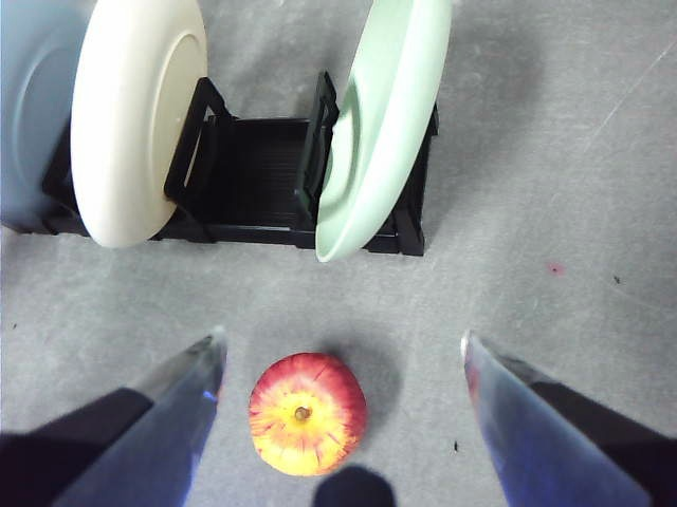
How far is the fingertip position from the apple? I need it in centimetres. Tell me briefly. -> 16.3 cm away.
